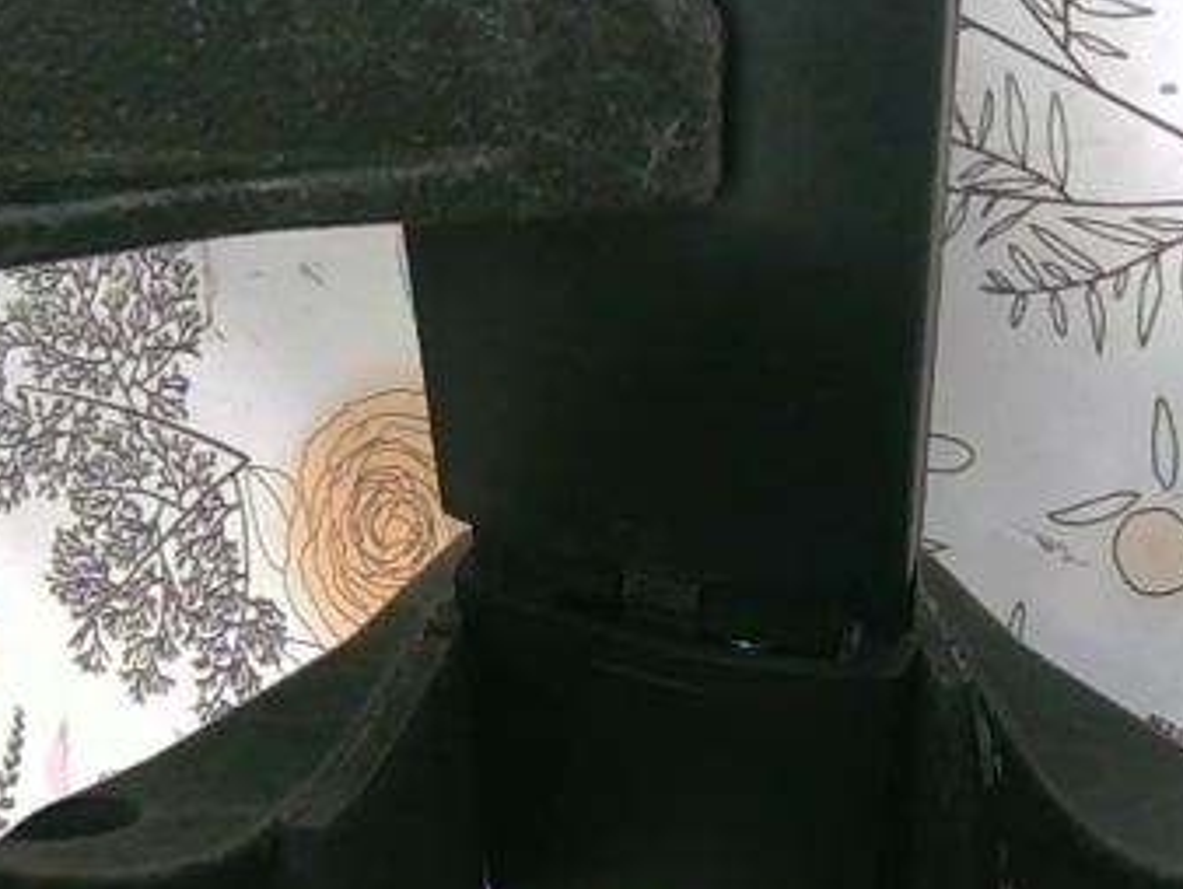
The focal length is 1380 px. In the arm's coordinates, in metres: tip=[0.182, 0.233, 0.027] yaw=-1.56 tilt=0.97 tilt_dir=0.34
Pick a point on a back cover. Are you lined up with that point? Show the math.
Back cover: pixel (684, 845)
Going straight down, the gripper lands at: (752, 554)
Error right in the image ≈ 0.014 m (measured parallel to the ground, though from here the point appears left of the landing spot)
Error up in the image ≈ -0.020 m
Image right, in the arm's axes = (cos(yaw), sin(yaw)) = (cos(-1.56), sin(-1.56)) = (0.011, -1.000)
Image up, in the arm's axes = (-sin(yaw), cos(yaw)) = (1.000, 0.011)
Move = error right × image right + error up × image up = 0.014 × (0.011, -1.000) + (-0.020) × (1.000, 0.011) = (-0.020, -0.014) m
Target = tip + move = (0.182, 0.233) + (-0.020, -0.014) = (0.162, 0.219) m
Length of the move = √((-0.020)² + (-0.014)²) = 0.024 m
Lined up (within 0.02 m)? 0.024 ≥ 0.02, so no
